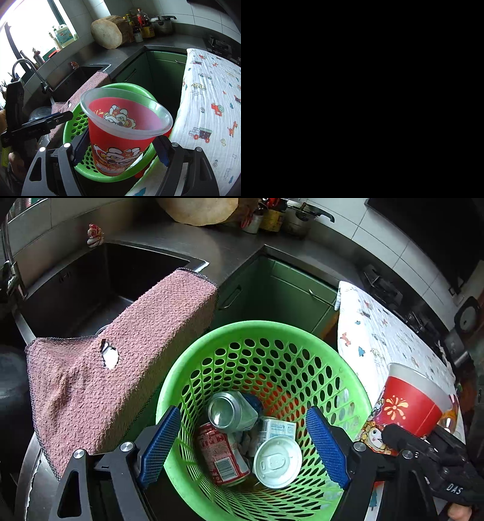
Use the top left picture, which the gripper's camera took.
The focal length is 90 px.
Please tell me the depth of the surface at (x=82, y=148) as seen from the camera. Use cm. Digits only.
7.9
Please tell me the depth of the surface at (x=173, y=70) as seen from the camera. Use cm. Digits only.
54.4
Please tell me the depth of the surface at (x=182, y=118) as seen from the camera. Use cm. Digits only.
16.4
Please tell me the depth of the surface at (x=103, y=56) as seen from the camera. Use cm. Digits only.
62.8
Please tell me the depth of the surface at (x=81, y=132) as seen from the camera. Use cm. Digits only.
28.7
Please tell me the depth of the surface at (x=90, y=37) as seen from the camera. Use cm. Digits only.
72.9
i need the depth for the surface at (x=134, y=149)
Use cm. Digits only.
7.5
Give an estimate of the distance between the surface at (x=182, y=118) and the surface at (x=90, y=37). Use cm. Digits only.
98.1
